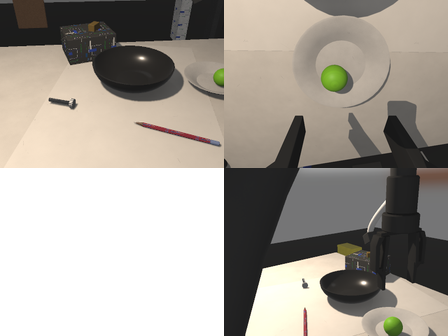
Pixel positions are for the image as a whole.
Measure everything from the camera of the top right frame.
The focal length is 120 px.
**Question:** Check the distance from my fingertips to the ball.
**Answer:** 3.0 in

**Question:** As seen by the hand camera, should the hand move up or down to line up on the plate?
**Answer:** up

**Question:** Teleop check — nudging the hand 2.9 in forward, would it still be short of the plate?
**Answer:** yep

